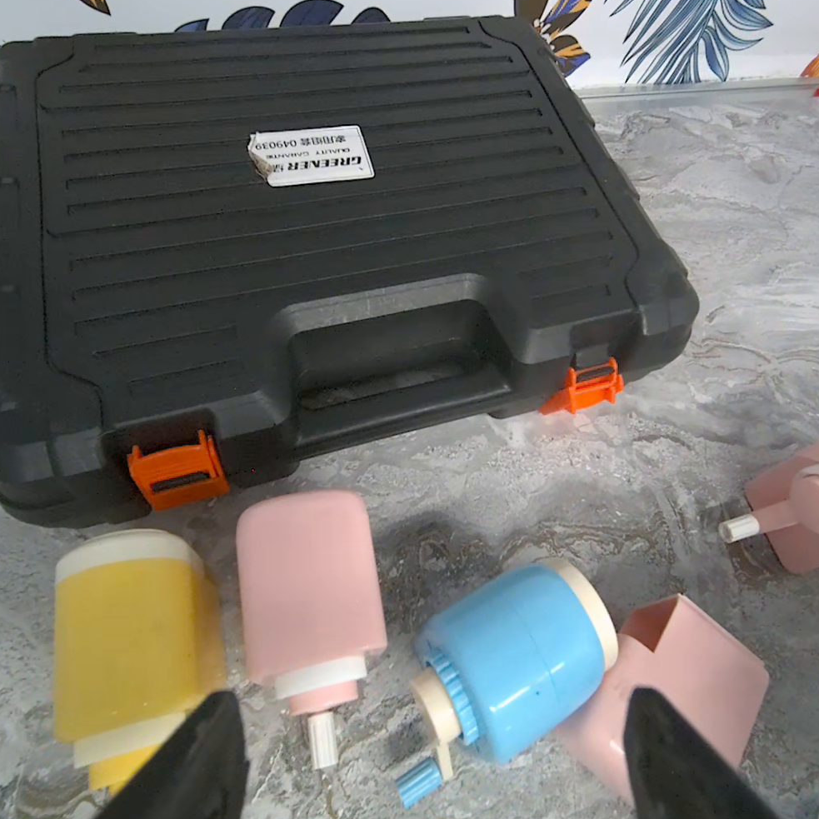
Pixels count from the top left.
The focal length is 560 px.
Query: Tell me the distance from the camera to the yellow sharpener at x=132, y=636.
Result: 195 mm
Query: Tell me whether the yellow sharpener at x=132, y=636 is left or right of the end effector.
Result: Left
